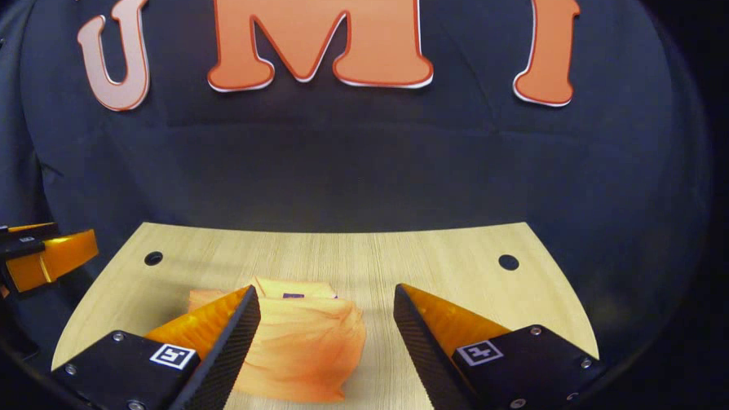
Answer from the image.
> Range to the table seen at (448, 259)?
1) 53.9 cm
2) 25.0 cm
1
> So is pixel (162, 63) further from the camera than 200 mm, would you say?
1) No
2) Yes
2
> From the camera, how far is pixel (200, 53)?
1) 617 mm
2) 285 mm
2
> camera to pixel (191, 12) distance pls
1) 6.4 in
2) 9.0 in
2
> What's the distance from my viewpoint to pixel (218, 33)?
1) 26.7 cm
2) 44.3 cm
1
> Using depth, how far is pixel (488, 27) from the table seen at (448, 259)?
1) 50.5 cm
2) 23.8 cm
1
